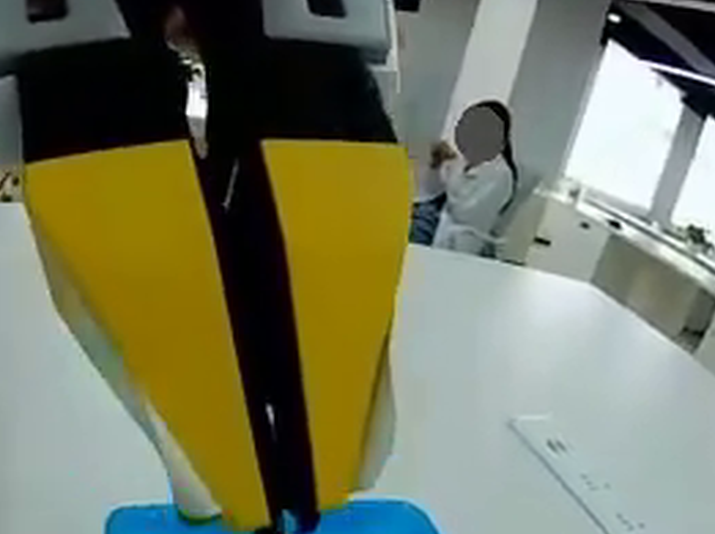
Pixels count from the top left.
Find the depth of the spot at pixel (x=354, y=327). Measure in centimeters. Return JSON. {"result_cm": 7.0}
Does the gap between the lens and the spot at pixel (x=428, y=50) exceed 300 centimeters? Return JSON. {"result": true}
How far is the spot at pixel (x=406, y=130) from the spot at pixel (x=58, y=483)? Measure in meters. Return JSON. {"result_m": 4.491}
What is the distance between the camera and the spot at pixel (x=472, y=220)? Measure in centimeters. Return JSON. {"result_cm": 229.0}
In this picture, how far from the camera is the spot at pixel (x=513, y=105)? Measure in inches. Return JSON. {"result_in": 156.6}
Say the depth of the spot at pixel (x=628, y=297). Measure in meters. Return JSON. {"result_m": 3.011}
